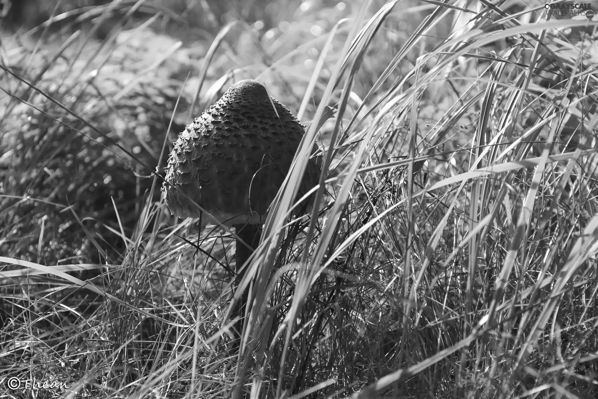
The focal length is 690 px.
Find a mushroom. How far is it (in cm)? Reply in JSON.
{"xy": [235, 164], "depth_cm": 42.1}
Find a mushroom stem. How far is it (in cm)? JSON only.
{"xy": [239, 261], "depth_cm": 45.3}
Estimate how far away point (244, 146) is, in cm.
42.3
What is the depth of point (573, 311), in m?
0.389
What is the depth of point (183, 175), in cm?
43.0
